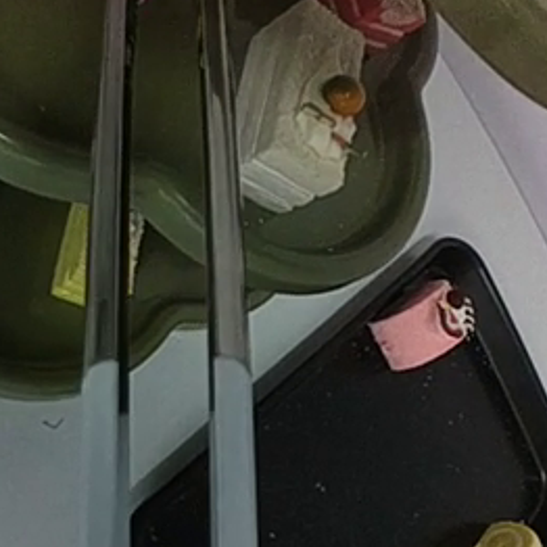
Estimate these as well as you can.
Query: If the pink cake were pushed directly away from the centre of the photo, which way would it move in the image, right or left?
Result: Right.
Query: Of the right or left border of the picture, which does the pink cake sit away from?
Result: Left.
